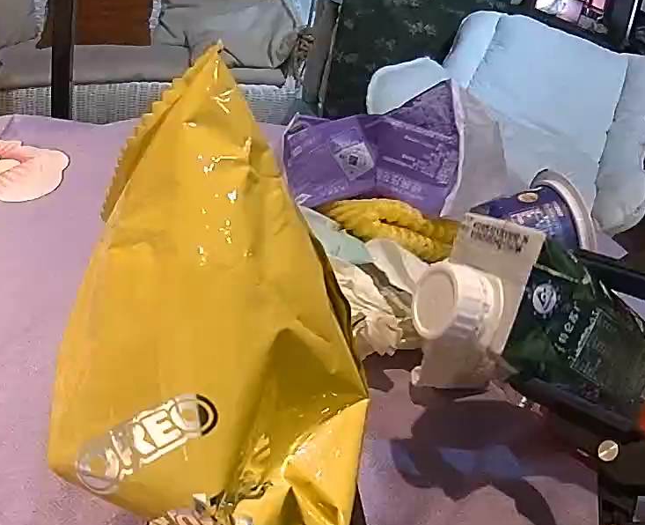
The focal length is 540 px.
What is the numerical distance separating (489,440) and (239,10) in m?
1.574

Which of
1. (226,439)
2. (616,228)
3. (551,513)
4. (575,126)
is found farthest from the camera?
(575,126)

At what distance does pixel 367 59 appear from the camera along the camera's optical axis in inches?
84.80

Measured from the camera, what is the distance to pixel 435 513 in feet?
0.639

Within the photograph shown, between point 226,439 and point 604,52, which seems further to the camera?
point 604,52

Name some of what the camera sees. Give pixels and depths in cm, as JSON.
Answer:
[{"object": "gold wrapper", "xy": [206, 336], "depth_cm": 8.3}]

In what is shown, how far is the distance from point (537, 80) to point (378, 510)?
74.63 inches

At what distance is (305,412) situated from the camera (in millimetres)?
91

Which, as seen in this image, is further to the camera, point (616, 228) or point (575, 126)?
point (575, 126)

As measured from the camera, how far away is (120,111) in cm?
123.3

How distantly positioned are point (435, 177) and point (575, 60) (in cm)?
181.2

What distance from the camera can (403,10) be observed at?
6.767ft

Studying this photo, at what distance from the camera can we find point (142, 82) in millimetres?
1221

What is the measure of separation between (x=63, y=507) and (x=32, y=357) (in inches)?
3.29

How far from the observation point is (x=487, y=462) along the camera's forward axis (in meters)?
0.224

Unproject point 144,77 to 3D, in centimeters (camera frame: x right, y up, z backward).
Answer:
(-42.7, 46.9, -123.3)

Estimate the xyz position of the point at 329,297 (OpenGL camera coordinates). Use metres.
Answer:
(0.001, -0.006, -0.098)

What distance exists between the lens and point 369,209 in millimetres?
292
